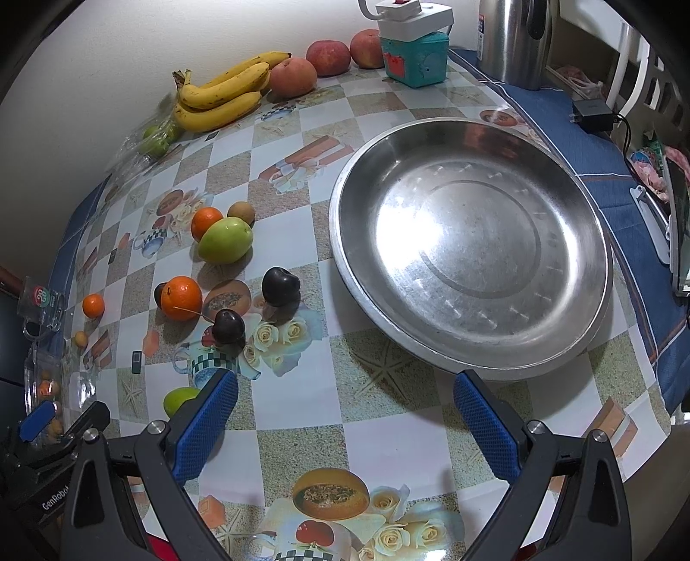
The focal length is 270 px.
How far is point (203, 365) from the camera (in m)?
0.20
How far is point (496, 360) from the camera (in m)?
0.14
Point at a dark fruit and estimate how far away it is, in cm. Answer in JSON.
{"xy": [279, 285], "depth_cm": 18.6}
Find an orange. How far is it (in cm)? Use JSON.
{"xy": [207, 217], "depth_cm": 21.9}
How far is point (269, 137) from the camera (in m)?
0.28
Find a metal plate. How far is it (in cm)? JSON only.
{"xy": [468, 242], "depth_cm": 19.2}
